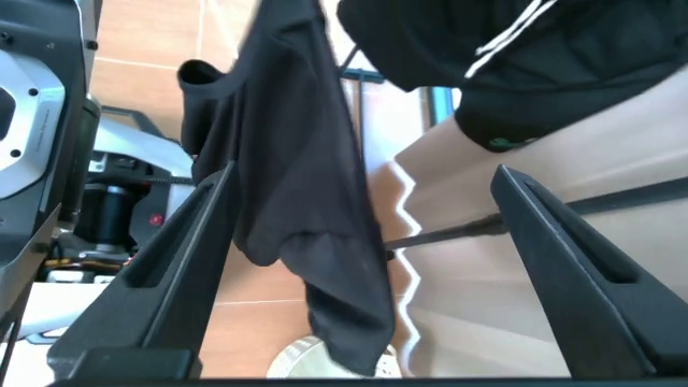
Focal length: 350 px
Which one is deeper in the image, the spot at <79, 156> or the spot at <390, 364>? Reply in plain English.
Looking at the spot at <390, 364> and the spot at <79, 156>, the one further back is the spot at <390, 364>.
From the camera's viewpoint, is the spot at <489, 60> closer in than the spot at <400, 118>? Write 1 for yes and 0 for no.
1
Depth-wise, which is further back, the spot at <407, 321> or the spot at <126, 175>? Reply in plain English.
When the spot at <407, 321> and the spot at <126, 175> are compared by camera distance, the farther is the spot at <407, 321>.
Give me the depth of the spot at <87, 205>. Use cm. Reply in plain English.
Seen from the camera, the spot at <87, 205> lies at a depth of 85.0 cm.
